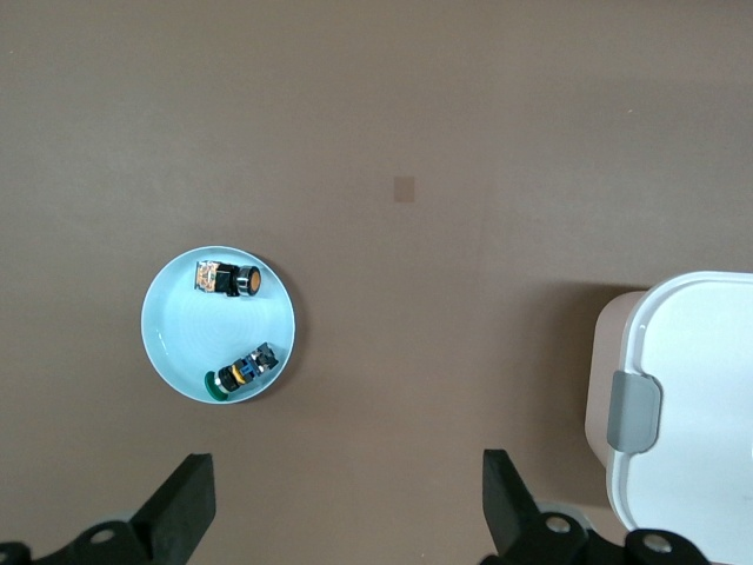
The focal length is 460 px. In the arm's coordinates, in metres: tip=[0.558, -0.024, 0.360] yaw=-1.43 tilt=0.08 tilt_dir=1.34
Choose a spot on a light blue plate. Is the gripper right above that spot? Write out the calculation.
Light blue plate: pixel (197, 332)
Spot straight below the gripper: (396, 322)
Offset right in the picture ≈ -0.241 m
Offset up in the picture ≈ -0.010 m
Picture right, in the arm's axes = (cos(yaw), sin(yaw)) = (cos(-1.43), sin(-1.43)) = (0.140, -0.990)
Picture up, in the arm's axes = (-sin(yaw), cos(yaw)) = (0.990, 0.140)
Move = offset right × picture right + offset up × picture up = -0.241 × (0.140, -0.990) + (-0.010) × (0.990, 0.140) = (-0.044, 0.237) m
New position = tip + move = (0.558, -0.024) + (-0.044, 0.237) = (0.514, 0.213) m
Length of the move = √((-0.044)² + 0.237²) = 0.241 m
Lined up (within 0.02 m)? 0.241 ≥ 0.02, so no
